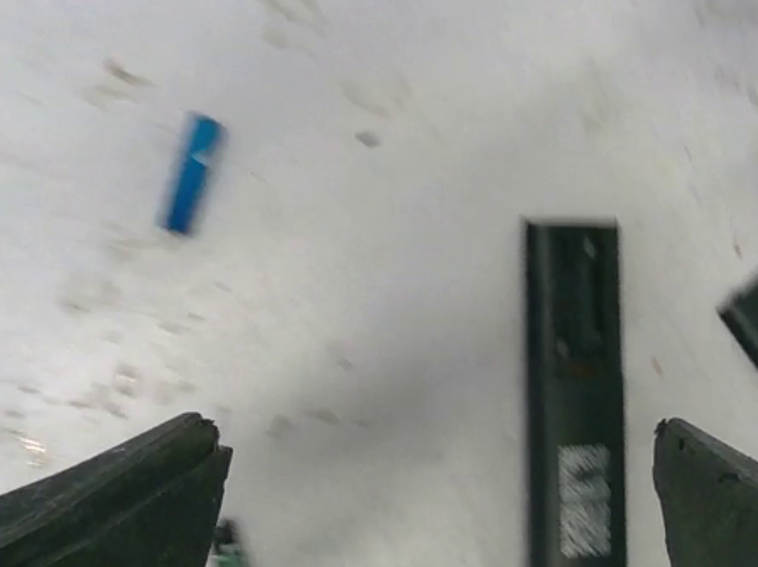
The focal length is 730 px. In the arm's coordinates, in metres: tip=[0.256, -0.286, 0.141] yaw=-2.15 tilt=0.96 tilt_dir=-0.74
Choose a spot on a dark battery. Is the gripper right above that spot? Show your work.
Dark battery: pixel (232, 559)
Going straight down, the gripper lands at: (369, 409)
Gap right in the image ≈ -0.048 m
Gap up in the image ≈ -0.053 m
Image right, in the arm's axes = (cos(yaw), sin(yaw)) = (cos(-2.15), sin(-2.15)) = (-0.547, -0.837)
Image up, in the arm's axes = (-sin(yaw), cos(yaw)) = (0.837, -0.547)
Move = gap right × image right + gap up × image up = -0.048 × (-0.547, -0.837) + (-0.053) × (0.837, -0.547) = (-0.018, 0.069) m
New position = tip + move = (0.256, -0.286) + (-0.018, 0.069) = (0.238, -0.217) m
Distance to move = √((-0.018)² + 0.069²) = 0.071 m
Lined up (within 0.02 m)? 0.071 ≥ 0.02, so no
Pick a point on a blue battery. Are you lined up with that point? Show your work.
Blue battery: pixel (206, 132)
Going straight down, the gripper lands at: (369, 409)
Gap right in the image ≈ -0.061 m
Gap up in the image ≈ 0.100 m
Image right, in the arm's axes = (cos(yaw), sin(yaw)) = (cos(-2.15), sin(-2.15)) = (-0.547, -0.837)
Image up, in the arm's axes = (-sin(yaw), cos(yaw)) = (0.837, -0.547)
Move = gap right × image right + gap up × image up = -0.061 × (-0.547, -0.837) + 0.100 × (0.837, -0.547) = (0.117, -0.004) m
New position = tip + move = (0.256, -0.286) + (0.117, -0.004) = (0.373, -0.290) m
Distance to move = √(0.117² + (-0.004)²) = 0.117 m
Lined up (within 0.02 m)? 0.117 ≥ 0.02, so no
